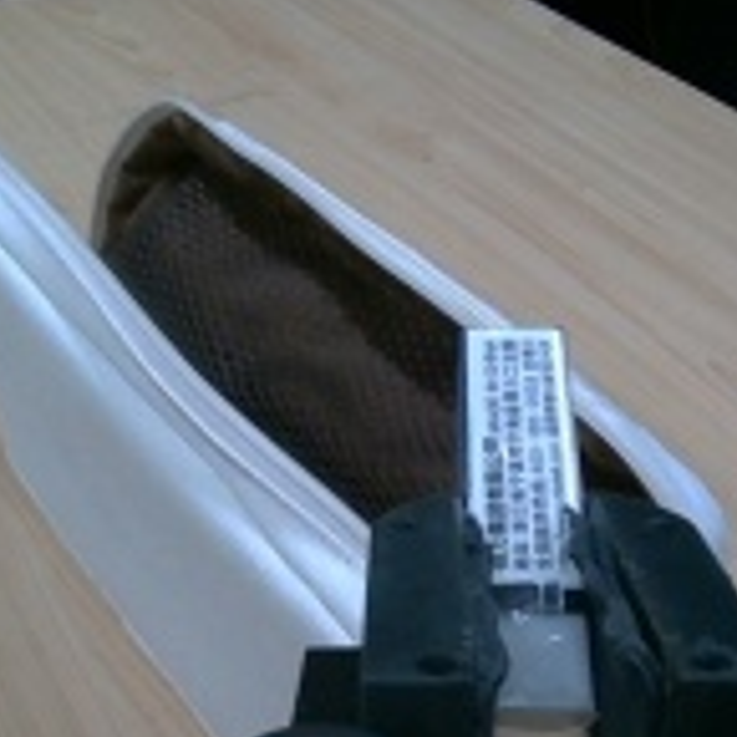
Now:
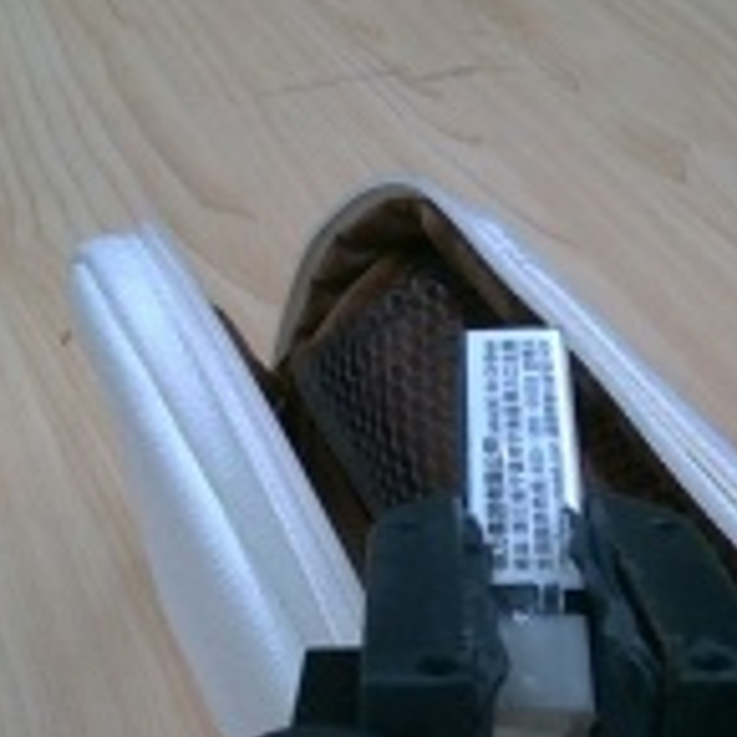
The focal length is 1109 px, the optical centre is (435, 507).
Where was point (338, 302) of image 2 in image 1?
[129, 219]
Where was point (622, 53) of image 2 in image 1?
[375, 75]
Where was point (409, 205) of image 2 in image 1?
[169, 123]
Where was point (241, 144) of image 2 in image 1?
[55, 161]
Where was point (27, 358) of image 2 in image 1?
out of view
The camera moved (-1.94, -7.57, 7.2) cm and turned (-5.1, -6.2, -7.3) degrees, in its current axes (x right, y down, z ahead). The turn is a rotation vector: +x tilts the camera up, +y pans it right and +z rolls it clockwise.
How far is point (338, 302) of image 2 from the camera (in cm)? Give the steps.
Same point in image 1: (129, 219)
Lens distortion: small
Corrected for the turn = (129, 219) rotated by (5.1, 6.2, 7.3) degrees = (293, 89)
Shift in y = 89 - 302 = -213 px
Pixels from centre = 89 - 507 = -418 px
Depth = (focal length * move down - pixels from centre * move ahead) / shift = (1109 * (-7.57) - (-418) * 7.2) / (-213) = (-8395.13 - (-3009.6)) / (-213) = -5385.53 / (-213) = 25.3 cm
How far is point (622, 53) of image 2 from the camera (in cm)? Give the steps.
Same point in image 1: (375, 75)
Lens distortion: small
Corrected for the turn = (375, 75) rotated by (5.1, 6.2, 7.3) degrees = (559, -41)
Shift in y = -41 - 53 = -94 px
Pixels from centre = -41 - 507 = -548 px
Depth = (focal length * move down - pixels from centre * move ahead) / shift = (1109 * (-7.57) - (-548) * 7.2) / (-94) = (-8395.13 - (-3945.6)) / (-94) = -4449.53 / (-94) = 47.3 cm
